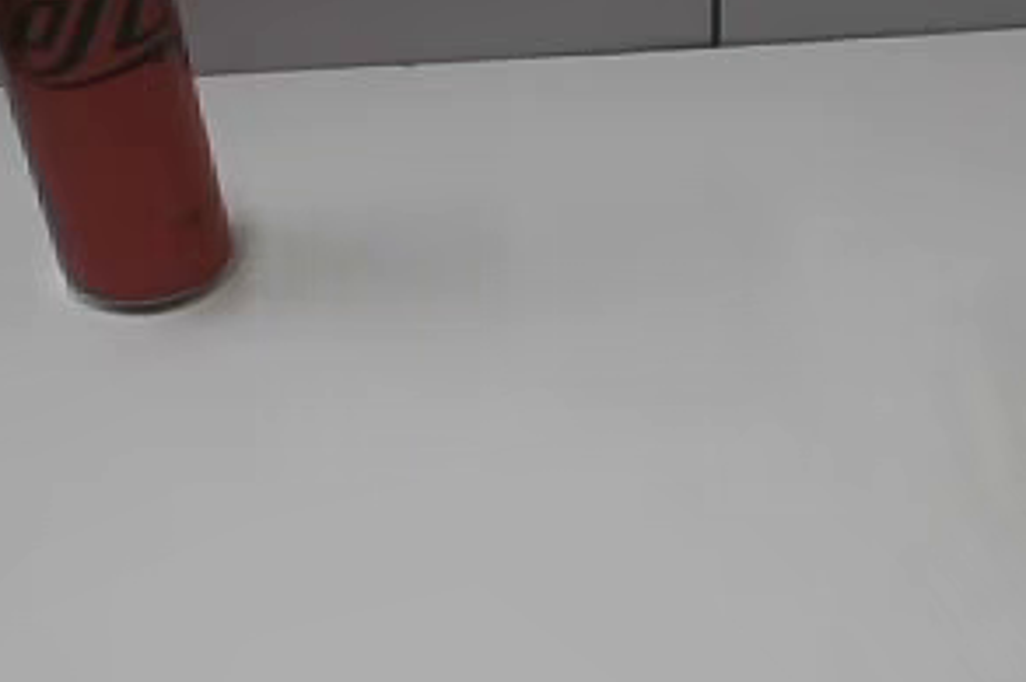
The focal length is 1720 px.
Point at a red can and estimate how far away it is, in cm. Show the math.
Pixel: (82, 57)
Edges: (5, 87), (181, 30)
Size in the image = √((181 − 5)² + (87 − 30)²) = 185 px
Real size ≈ 5.2 cm
Depth = focal length × real size / size in the image = 1720 × 5.2 / 185 = 48.3 cm
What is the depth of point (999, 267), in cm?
57.3
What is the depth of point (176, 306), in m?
0.549
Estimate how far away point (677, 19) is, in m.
0.668
